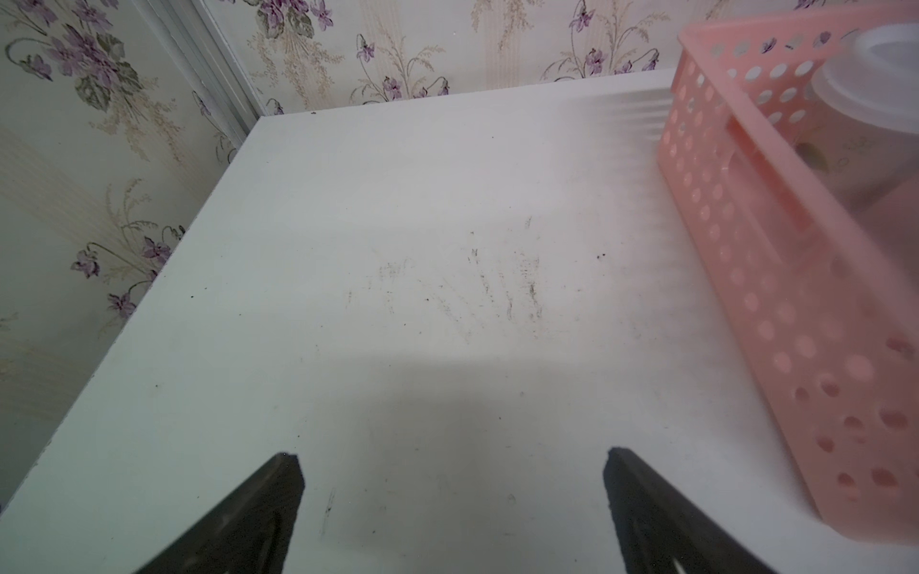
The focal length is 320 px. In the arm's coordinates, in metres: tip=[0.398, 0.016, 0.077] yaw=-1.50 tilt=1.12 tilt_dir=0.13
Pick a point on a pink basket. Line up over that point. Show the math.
Pink basket: at (818, 300)
Where the gripper would land: (474, 494)
Offset right in the image ≈ 0.137 m
Offset up in the image ≈ 0.051 m
Image right, in the arm's axes = (cos(yaw), sin(yaw)) = (cos(-1.50), sin(-1.50)) = (0.071, -0.997)
Image up, in the arm's axes = (-sin(yaw), cos(yaw)) = (0.997, 0.071)
Move = offset right · image right + offset up · image up = 0.137 · (0.071, -0.997) + 0.051 · (0.997, 0.071) = (0.061, -0.133) m
Target = tip + move = (0.398, 0.016) + (0.061, -0.133) = (0.459, -0.117) m
Distance to move = √(0.061² + (-0.133)²) = 0.146 m
Lined up already (within 0.02 m)? 0.146 ≥ 0.02, so no
